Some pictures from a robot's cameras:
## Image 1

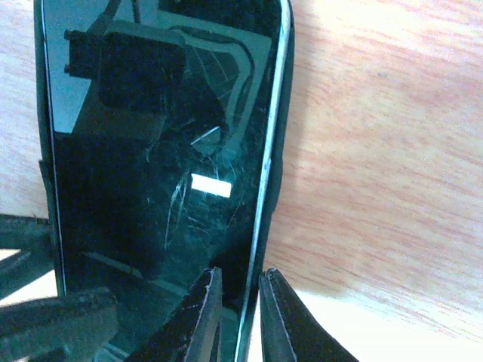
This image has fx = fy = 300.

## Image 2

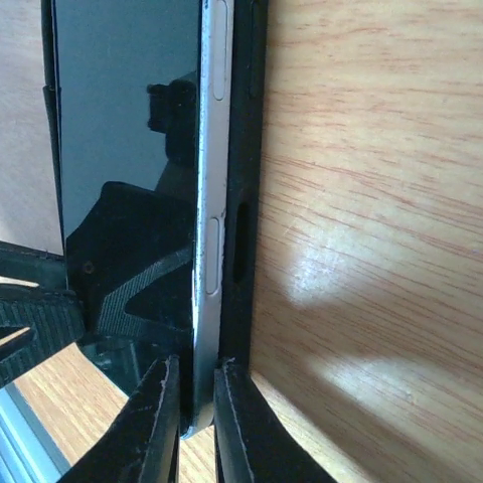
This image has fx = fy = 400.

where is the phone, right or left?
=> left
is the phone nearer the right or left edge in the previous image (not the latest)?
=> left
